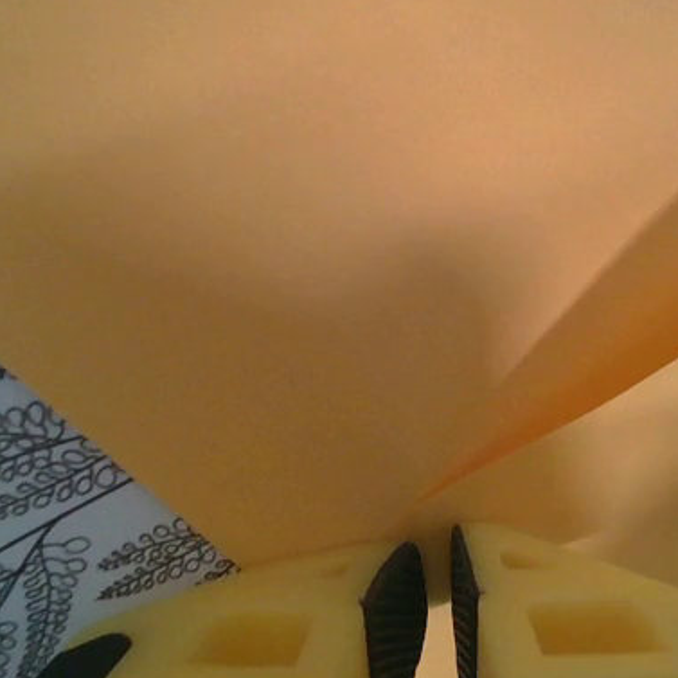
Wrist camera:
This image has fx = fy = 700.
[INFO] fingertip centering move for the orange paper sheet @ (x=405, y=202): Left 0.2 cm and up 4.7 cm
[INFO] jaw tips to the orange paper sheet @ (x=405, y=202) forward along the gripper's axis: 0.7 cm
